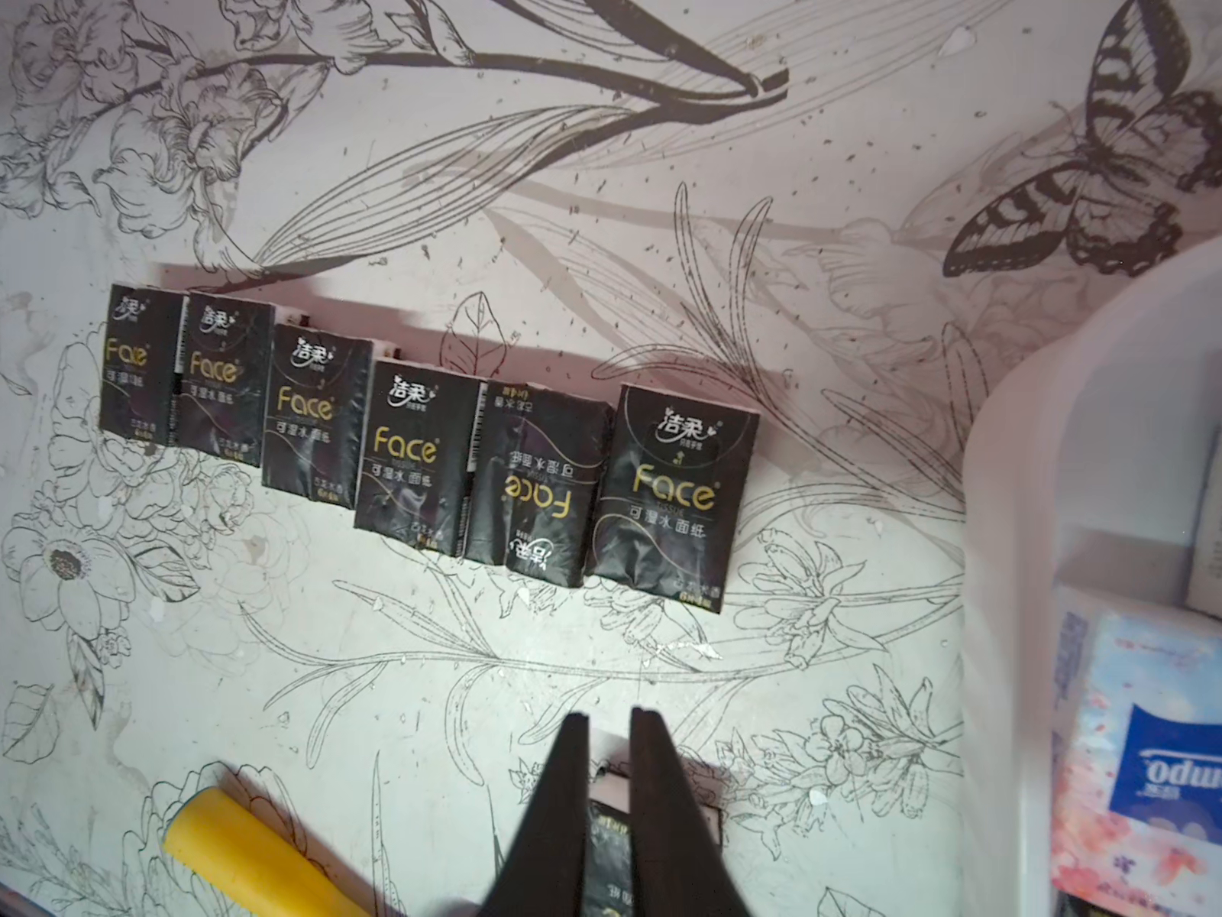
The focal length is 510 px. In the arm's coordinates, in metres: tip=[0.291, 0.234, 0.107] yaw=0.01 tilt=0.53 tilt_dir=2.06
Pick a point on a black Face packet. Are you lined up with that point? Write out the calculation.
Black Face packet: pixel (425, 406)
Where the gripper would land: (680, 596)
Error right in the image ≈ -0.090 m
Error up in the image ≈ 0.065 m
Image right, in the arm's axes = (cos(yaw), sin(yaw)) = (cos(0.01), sin(0.01)) = (1.000, 0.010)
Image up, in the arm's axes = (-sin(yaw), cos(yaw)) = (-0.010, 1.000)
Move = error right × image right + error up × image up = -0.090 × (1.000, 0.010) + 0.065 × (-0.010, 1.000) = (-0.091, 0.064) m
Goal = tip + move = (0.291, 0.234) + (-0.091, 0.064) = (0.200, 0.298) m
Length of the move = √((-0.091)² + 0.064²) = 0.111 m
Lined up (within 0.02 m)? 0.111 ≥ 0.02, so no
